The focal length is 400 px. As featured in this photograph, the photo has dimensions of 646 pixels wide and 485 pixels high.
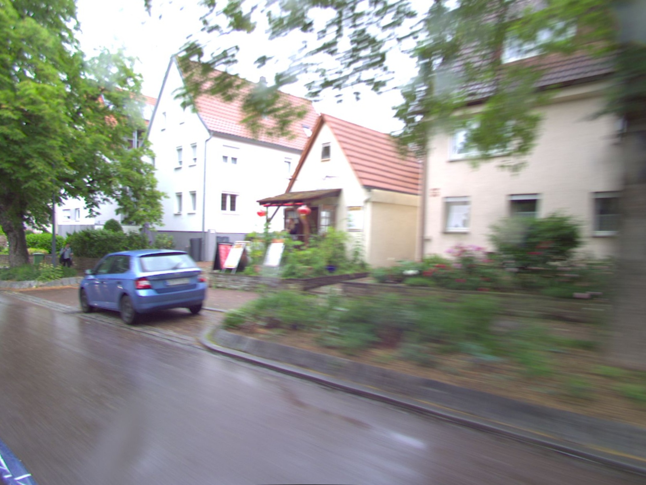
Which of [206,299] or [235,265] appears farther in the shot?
[235,265]

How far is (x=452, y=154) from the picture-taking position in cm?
1256

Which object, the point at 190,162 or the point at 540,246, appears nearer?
the point at 540,246

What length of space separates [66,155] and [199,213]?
6.57 m

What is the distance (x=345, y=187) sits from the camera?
1479cm

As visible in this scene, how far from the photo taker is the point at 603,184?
33.0ft

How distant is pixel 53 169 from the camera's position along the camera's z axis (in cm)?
1545

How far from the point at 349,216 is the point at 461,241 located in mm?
5077

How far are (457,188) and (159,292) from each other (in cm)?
902

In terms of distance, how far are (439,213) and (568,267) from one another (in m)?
5.43

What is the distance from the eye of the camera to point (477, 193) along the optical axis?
12037 mm

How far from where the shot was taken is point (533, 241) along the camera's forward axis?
8.25m

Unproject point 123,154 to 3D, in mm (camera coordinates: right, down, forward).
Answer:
(-9372, -3989, 18617)

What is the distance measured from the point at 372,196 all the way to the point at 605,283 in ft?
25.8

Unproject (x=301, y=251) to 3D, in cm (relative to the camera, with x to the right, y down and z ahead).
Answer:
(-76, 33, 1430)

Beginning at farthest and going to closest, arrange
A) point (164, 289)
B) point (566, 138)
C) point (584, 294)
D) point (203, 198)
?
1. point (203, 198)
2. point (566, 138)
3. point (164, 289)
4. point (584, 294)

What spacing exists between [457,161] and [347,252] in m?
4.74

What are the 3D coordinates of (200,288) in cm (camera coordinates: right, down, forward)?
(-260, 95, 850)

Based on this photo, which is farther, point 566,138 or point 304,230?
point 304,230

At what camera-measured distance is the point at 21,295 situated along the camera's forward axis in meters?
13.5

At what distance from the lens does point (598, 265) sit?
8258 mm

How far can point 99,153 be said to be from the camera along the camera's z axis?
1676 centimetres

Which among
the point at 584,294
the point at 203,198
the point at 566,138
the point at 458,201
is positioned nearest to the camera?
the point at 584,294
